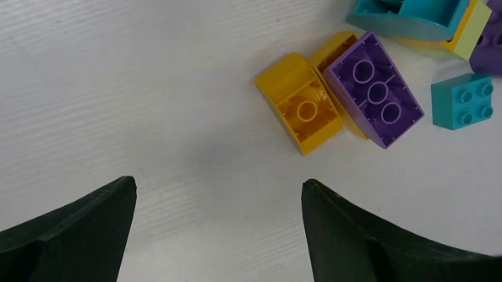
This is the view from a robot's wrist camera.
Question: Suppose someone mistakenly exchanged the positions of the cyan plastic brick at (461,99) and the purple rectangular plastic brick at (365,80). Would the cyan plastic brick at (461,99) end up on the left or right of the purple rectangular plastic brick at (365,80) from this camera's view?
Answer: left

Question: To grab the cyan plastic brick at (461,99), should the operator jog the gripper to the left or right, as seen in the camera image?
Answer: right

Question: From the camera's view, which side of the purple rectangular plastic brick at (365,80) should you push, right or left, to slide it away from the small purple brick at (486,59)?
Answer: right

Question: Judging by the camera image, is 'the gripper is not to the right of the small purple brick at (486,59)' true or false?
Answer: true

